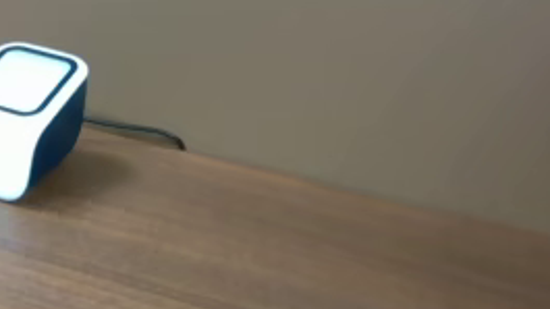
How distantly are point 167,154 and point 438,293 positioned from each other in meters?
0.269

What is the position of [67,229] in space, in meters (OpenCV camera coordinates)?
(-0.153, 0.055, 0.478)

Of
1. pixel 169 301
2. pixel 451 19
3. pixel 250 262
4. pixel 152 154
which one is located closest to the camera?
pixel 169 301

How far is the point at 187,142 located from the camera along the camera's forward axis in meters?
0.651

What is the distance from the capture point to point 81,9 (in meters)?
0.607

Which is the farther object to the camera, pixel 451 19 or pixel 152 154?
pixel 152 154

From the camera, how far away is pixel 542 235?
2.139ft

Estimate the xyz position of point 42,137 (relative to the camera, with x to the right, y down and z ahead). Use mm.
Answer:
(-175, -13, 487)

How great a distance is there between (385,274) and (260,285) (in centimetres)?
10.4

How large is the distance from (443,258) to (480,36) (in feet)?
0.603

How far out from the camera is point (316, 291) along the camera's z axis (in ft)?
1.582

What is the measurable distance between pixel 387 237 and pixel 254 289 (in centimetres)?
15.6

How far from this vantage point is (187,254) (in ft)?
1.591

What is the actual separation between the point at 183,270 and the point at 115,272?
48 mm

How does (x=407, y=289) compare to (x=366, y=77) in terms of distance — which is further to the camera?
(x=366, y=77)

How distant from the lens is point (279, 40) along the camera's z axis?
1.984ft

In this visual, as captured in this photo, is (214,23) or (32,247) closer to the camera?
(32,247)

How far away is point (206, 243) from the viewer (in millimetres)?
506

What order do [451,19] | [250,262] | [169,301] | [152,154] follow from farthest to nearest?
[152,154] > [451,19] > [250,262] > [169,301]

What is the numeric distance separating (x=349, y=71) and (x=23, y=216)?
30.5cm

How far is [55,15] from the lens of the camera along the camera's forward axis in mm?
612

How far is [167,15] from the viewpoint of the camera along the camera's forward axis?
0.604m

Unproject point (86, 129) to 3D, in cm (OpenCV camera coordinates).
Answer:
(-18.7, -2.5, 64.6)
